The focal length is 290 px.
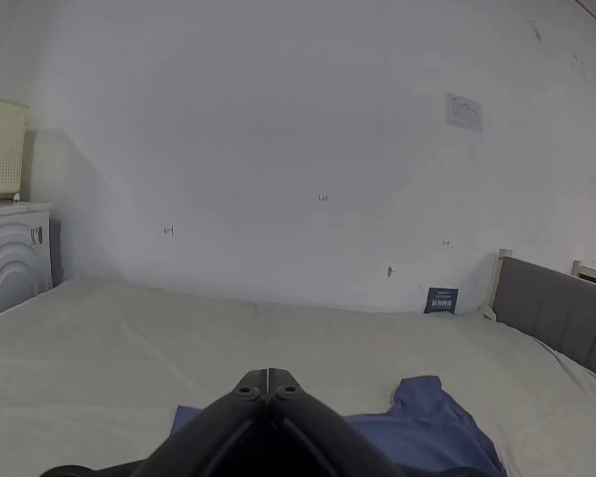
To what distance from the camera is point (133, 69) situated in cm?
105.1

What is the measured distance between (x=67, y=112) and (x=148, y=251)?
872mm

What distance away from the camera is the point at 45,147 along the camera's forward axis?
105.6 centimetres

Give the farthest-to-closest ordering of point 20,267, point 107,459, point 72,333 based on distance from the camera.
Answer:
point 20,267
point 72,333
point 107,459

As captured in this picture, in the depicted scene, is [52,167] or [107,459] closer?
[107,459]

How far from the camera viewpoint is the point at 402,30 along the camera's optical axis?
3.657 ft

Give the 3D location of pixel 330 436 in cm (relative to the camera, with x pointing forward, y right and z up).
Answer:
(6.5, 1.0, -5.3)

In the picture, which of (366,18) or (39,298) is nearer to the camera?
(39,298)

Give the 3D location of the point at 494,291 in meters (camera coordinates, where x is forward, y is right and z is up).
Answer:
(1.207, 0.983, -0.250)

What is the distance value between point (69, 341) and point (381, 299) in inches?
47.34

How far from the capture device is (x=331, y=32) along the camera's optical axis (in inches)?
43.21

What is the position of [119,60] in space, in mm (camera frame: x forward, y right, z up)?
(1036, -834, 883)

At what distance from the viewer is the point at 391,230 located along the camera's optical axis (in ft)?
4.021

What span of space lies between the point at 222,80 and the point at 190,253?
77.5 cm

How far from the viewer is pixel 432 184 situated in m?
1.215

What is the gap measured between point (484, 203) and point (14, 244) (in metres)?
2.118

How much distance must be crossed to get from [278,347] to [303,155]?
0.761 m

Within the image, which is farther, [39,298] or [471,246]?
[471,246]

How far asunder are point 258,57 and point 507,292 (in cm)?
153.6

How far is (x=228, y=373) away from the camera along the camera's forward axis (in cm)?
61.5

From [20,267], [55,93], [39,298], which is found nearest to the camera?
[39,298]

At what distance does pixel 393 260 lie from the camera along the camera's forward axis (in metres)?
1.241

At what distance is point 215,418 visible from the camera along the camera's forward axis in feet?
0.234
